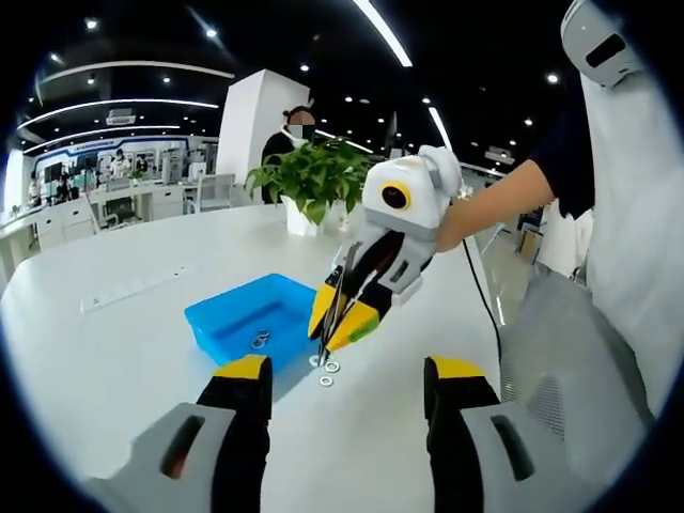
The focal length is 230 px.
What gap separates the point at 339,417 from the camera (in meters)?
0.182

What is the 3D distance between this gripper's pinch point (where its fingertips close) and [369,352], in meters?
0.183

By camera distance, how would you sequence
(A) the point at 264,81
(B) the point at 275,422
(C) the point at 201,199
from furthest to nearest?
(A) the point at 264,81, (C) the point at 201,199, (B) the point at 275,422

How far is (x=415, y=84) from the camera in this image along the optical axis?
9.017 feet

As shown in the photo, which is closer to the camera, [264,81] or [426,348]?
[426,348]

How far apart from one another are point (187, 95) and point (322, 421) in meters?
5.393

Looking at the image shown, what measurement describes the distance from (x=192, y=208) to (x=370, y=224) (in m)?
2.675

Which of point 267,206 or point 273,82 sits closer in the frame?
point 267,206

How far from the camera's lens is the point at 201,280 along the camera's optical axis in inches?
14.71

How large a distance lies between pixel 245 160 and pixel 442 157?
3.301 meters

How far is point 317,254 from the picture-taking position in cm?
59.9

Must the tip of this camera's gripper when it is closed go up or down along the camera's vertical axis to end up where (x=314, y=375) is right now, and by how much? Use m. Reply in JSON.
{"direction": "down", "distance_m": 0.077}

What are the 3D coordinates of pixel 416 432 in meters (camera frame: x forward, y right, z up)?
(0.167, 0.070, -0.175)

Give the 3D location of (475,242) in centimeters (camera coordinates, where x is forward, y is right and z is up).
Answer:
(114.2, 73.9, 8.8)

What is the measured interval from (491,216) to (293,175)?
1.806ft

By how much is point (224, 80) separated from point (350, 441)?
15.398ft

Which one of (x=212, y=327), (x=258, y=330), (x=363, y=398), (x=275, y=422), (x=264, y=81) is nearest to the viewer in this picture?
(x=275, y=422)

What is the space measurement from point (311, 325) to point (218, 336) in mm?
167

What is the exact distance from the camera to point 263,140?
2.845 metres

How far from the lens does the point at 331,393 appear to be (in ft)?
0.690

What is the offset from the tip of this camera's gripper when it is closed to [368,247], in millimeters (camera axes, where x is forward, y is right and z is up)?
(98, 17, 68)

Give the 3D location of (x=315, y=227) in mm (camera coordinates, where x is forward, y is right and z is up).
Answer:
(751, -102, 102)

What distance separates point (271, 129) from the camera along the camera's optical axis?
2895 mm

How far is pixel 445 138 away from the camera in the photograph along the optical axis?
430.9cm

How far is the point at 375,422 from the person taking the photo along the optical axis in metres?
0.179

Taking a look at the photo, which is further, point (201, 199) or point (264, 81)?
point (264, 81)

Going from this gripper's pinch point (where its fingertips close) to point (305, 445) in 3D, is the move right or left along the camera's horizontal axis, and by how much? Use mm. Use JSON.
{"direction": "left", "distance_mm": 40}
